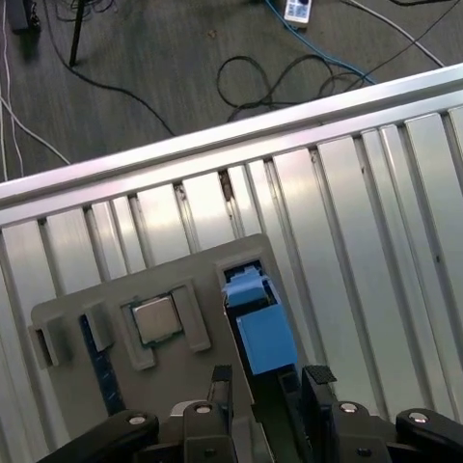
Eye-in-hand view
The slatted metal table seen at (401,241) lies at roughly 13.0 in from the camera.
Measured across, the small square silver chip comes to 1.2 in.
